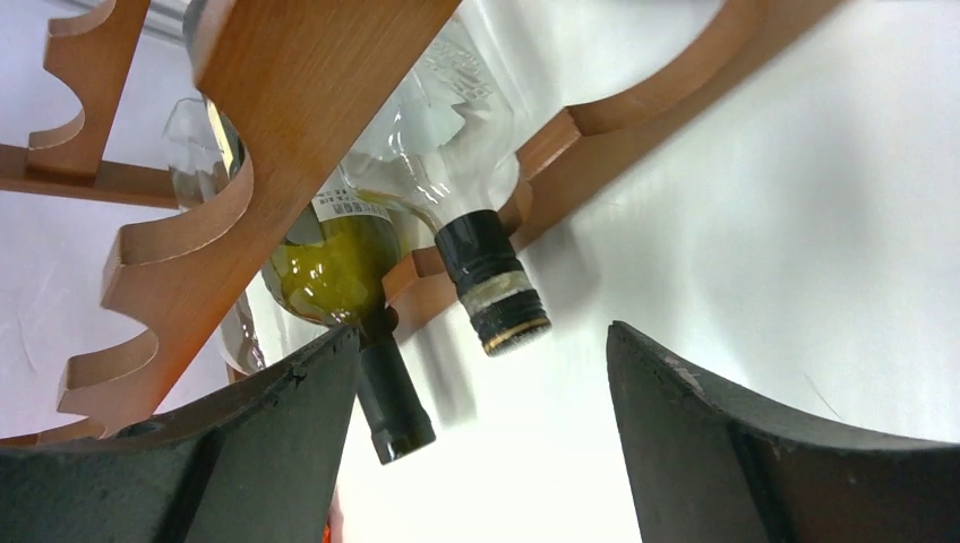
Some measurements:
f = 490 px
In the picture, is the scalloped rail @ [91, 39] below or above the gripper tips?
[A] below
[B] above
B
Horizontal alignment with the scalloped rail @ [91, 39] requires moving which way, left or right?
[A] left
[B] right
A
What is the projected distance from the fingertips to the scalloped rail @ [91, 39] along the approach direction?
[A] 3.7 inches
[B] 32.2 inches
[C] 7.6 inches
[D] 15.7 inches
C
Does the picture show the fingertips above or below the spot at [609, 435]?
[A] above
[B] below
A
